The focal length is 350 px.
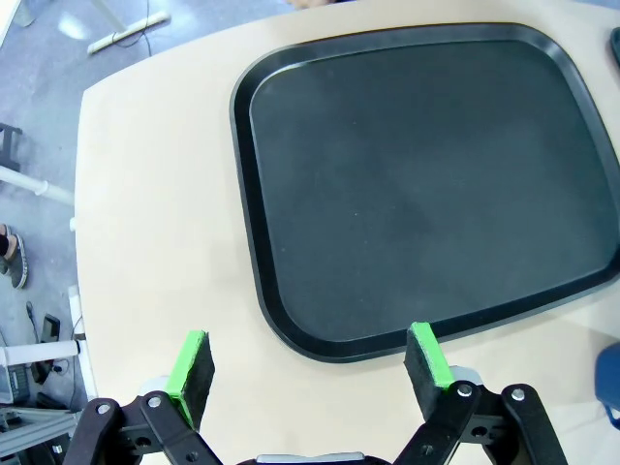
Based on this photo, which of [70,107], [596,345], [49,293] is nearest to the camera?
[596,345]

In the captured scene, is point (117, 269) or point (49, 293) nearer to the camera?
point (117, 269)

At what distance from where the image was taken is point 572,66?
0.822 feet

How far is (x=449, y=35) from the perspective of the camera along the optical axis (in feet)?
0.905

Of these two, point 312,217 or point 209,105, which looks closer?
point 312,217

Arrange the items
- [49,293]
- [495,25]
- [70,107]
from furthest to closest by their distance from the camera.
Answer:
[70,107], [49,293], [495,25]

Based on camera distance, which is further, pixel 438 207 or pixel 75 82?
pixel 75 82

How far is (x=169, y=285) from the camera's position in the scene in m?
0.275

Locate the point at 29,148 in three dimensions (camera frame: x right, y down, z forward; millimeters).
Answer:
(-1467, -471, 1378)

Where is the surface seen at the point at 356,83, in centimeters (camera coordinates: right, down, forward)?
(4.0, -13.3, 28.1)

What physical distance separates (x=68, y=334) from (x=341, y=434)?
139.9cm

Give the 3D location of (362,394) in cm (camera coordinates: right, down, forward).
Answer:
(4.0, 11.8, 24.5)

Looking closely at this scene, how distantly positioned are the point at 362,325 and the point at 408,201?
0.323 ft

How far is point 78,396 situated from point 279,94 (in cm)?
146.6

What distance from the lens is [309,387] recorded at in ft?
0.819

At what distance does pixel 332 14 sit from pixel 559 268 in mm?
316

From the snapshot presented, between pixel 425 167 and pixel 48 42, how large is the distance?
2.452 metres

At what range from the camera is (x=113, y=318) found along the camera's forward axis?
0.276m

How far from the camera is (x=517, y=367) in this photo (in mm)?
232

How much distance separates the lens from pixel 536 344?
23.3 cm

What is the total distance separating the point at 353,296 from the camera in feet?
0.828

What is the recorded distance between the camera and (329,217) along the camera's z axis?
26.4 centimetres

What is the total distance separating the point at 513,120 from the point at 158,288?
0.340m
